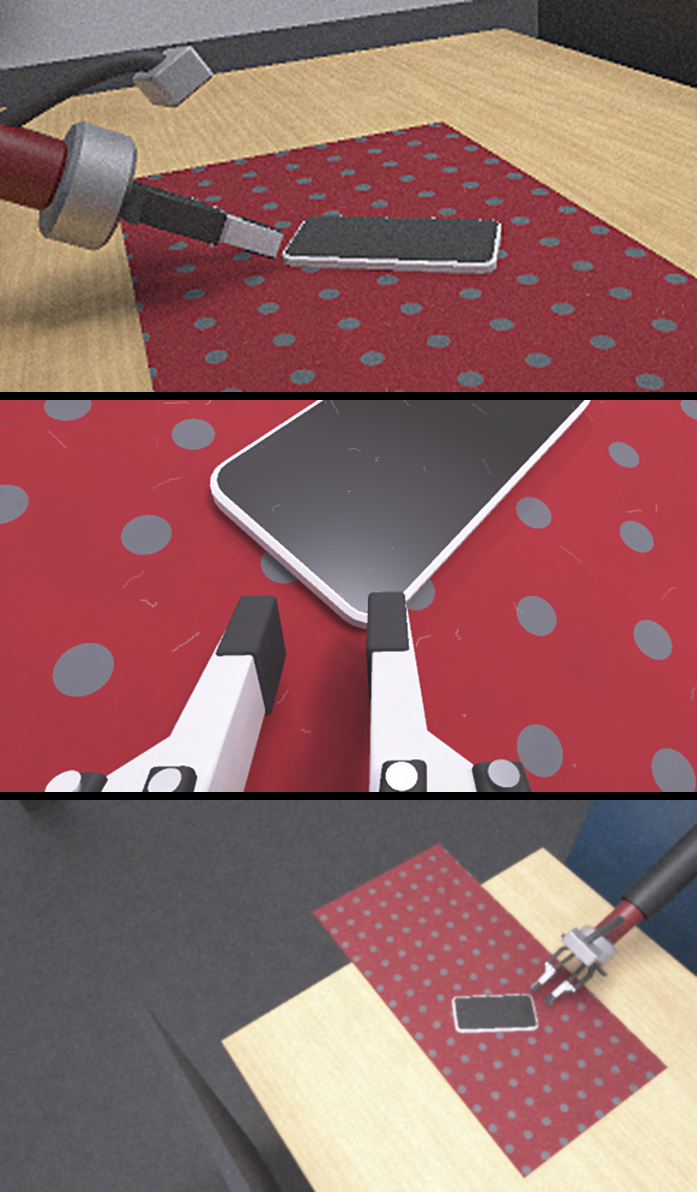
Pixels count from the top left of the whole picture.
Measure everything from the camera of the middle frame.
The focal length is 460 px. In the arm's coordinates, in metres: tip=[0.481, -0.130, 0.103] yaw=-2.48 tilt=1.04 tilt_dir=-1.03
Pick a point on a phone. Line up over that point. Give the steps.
Phone: pixel (399, 461)
Where the gripper would land if lowered straight down: (322, 643)
Error right in the image ≈ 0.024 m
Error up in the image ≈ 0.063 m
Image right, in the arm's axes = (cos(yaw), sin(yaw)) = (cos(-2.48), sin(-2.48)) = (-0.789, -0.614)
Image up, in the arm's axes = (-sin(yaw), cos(yaw)) = (0.614, -0.789)
Move = error right * image right + error up * image up = 0.024 * (-0.789, -0.614) + 0.063 * (0.614, -0.789) = (0.020, -0.064) m
New position = tip + move = (0.481, -0.130) + (0.020, -0.064) = (0.501, -0.194) m
Distance to move = sqrt(0.020^2 + (-0.064)^2) = 0.067 m
Lined up already (within 0.02 m)? 0.067 >= 0.02, so no
